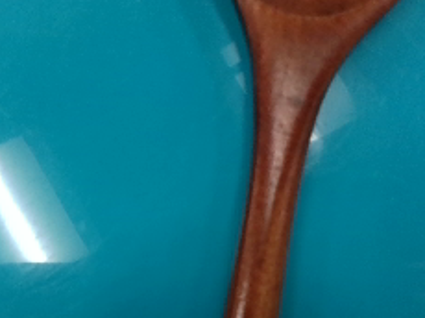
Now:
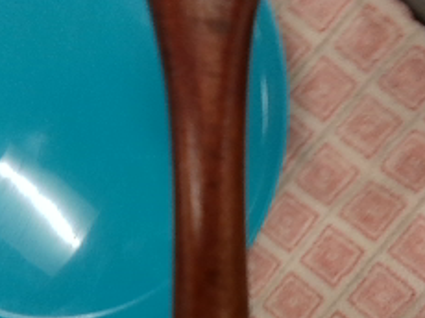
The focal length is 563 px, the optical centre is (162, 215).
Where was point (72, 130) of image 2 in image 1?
[350, 175]
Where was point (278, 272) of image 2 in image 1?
out of view
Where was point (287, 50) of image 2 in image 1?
out of view
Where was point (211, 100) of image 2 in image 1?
moved
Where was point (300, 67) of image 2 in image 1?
out of view
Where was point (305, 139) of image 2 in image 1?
out of view
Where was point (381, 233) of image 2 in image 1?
out of view
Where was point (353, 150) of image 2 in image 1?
out of view
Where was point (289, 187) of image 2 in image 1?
out of view
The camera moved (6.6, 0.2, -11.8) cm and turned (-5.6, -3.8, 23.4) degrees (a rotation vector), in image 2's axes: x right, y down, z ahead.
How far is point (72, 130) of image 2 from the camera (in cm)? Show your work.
In image 1: (350, 175)
Lens distortion: small
Without the rotation = (350, 175) rotated by (5.6, 3.8, -23.4) degrees = (351, 36)
Disparity in x = 351 - 72 = 279 px
Pixels from centre = 351 - 162 = 189 px
Depth = (focal length × move right - pixels from centre × move ahead) / disparity = (563 × 6.6 - 189 × (-11.8)) / 279 = (3715.8 - (-2230.2)) / 279 = 5946 / 279 = 21.3 cm
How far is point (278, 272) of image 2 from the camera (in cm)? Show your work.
In image 1: out of view, so can't triangulate
Depth ≈ 21.7 cm
